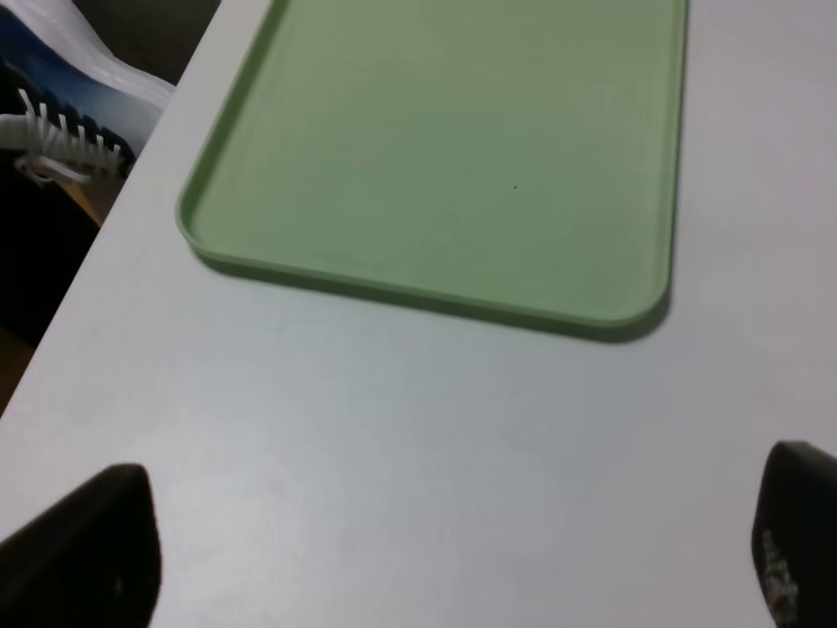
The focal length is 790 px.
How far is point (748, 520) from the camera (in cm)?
34.5
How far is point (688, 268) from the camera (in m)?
0.413
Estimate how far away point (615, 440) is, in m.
0.364
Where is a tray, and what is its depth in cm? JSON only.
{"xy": [451, 156], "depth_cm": 45.1}
